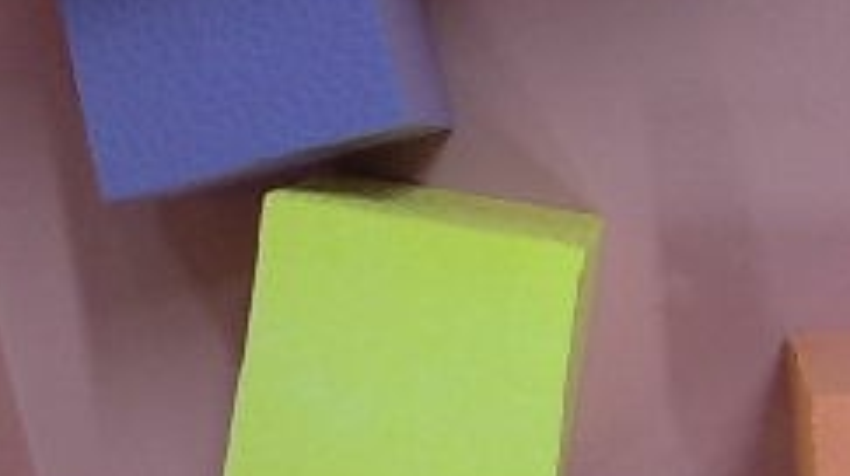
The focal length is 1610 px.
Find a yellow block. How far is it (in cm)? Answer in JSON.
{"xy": [414, 341], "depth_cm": 28.3}
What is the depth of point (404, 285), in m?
0.28
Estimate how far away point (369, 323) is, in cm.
28.5
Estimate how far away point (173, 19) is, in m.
0.32
